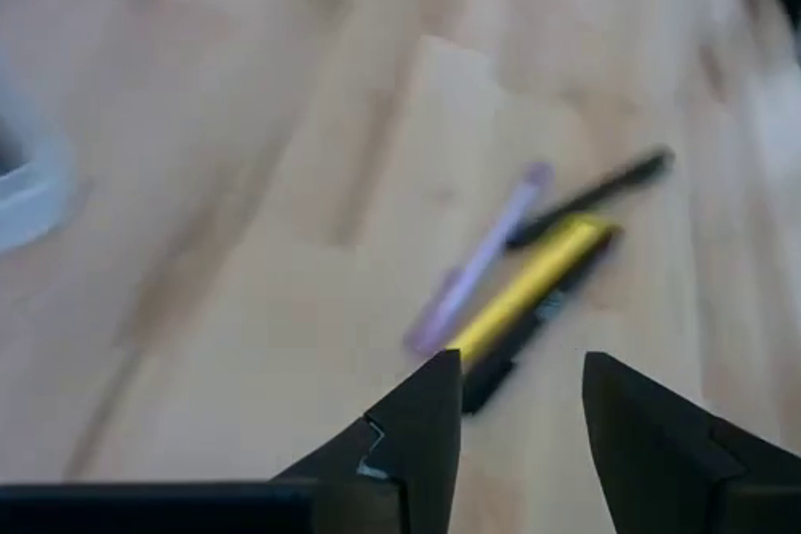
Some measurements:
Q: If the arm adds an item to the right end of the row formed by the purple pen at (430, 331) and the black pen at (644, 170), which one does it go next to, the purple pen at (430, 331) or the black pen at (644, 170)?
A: the black pen
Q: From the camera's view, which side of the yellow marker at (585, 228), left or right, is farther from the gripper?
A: right
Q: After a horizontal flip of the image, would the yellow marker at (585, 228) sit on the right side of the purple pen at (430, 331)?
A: no
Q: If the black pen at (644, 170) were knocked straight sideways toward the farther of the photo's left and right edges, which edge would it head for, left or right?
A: left
